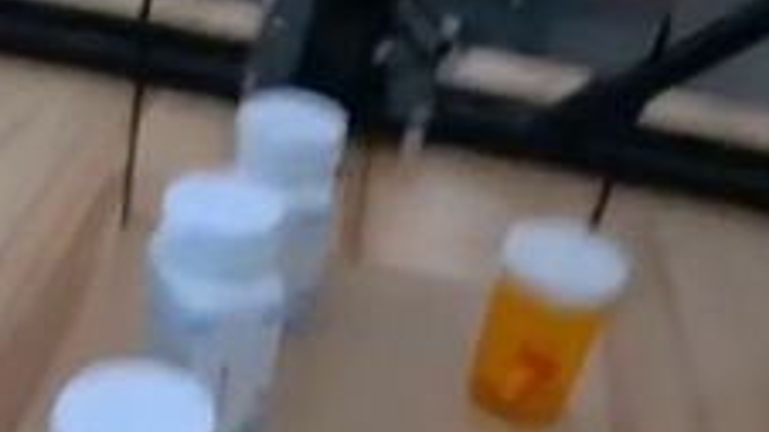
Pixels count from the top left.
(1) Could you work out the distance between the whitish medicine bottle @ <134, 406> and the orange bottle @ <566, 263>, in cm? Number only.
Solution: 19.3
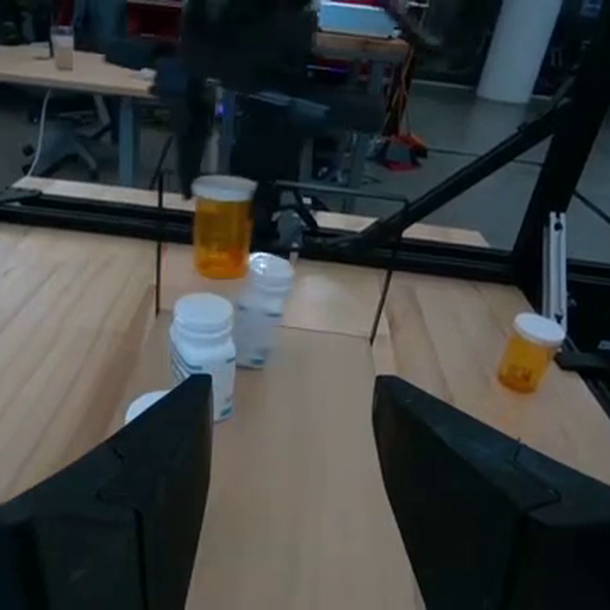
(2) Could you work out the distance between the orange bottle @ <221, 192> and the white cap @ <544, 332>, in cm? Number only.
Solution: 34.0
